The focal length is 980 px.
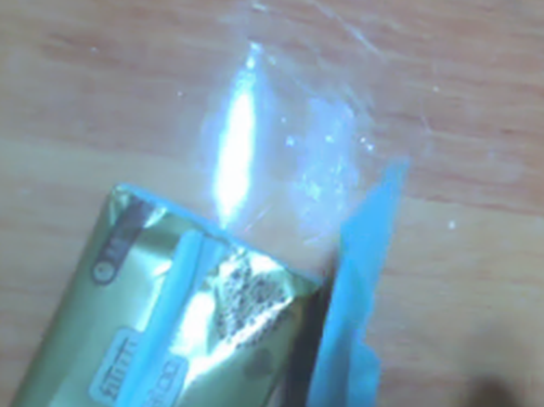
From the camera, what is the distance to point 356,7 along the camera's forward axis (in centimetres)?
42.5

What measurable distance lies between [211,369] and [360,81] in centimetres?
14.5

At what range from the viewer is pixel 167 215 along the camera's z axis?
0.359 meters

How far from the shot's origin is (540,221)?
0.420m

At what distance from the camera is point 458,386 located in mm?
414

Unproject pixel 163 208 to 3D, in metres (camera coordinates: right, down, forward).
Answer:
(-0.039, 0.002, 0.361)

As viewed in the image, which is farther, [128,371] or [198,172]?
[198,172]

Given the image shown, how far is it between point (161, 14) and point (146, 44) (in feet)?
0.047

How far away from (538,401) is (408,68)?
0.155 meters

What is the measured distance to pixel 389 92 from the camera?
42.3cm

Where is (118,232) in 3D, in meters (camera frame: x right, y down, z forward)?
(-0.055, 0.011, 0.358)

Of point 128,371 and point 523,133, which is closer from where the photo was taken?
point 128,371

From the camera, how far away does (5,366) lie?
410 millimetres

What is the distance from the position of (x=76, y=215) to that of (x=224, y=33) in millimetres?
99

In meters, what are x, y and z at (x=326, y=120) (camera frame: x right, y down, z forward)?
(0.023, -0.036, 0.421)

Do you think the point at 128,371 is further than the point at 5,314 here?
No

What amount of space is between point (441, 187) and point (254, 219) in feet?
0.268

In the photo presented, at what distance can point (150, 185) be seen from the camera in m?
0.417

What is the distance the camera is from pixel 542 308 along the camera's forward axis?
41.8cm

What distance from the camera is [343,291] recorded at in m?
0.410

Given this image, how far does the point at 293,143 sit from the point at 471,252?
0.090 metres
